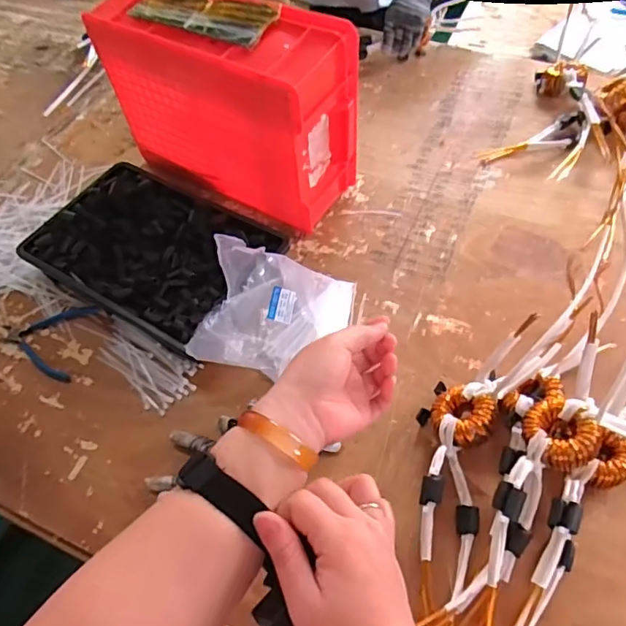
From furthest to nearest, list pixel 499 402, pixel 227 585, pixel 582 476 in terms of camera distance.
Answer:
pixel 499 402
pixel 582 476
pixel 227 585

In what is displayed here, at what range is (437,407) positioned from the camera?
672 mm

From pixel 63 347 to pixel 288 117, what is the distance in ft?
1.563

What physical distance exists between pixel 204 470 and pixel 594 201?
86.5 centimetres

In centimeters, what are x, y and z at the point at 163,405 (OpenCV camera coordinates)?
(-20.9, 12.9, 72.6)

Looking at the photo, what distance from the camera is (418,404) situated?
0.712m

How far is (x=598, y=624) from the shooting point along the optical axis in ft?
1.851

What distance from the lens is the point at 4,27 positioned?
131.9 cm

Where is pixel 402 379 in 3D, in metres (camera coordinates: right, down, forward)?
(0.125, 0.093, 0.731)

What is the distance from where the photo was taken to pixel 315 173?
81.3 cm

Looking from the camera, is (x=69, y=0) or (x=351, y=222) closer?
(x=351, y=222)

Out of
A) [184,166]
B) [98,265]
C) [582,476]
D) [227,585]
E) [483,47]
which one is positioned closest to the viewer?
[227,585]

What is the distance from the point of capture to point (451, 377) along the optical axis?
0.738 metres

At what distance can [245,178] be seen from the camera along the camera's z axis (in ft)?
2.750

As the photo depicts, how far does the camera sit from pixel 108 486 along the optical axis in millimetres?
686

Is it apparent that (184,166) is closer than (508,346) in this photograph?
No

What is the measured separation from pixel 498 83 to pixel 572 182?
30.9 cm

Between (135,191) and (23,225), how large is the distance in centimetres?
23.1

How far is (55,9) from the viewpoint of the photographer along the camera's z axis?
1.345 meters

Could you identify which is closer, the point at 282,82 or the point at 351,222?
the point at 282,82

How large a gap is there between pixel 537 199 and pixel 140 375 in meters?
0.724

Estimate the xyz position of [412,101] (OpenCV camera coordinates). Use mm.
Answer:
(207, -439, 1088)

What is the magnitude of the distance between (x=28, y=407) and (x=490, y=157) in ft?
2.886
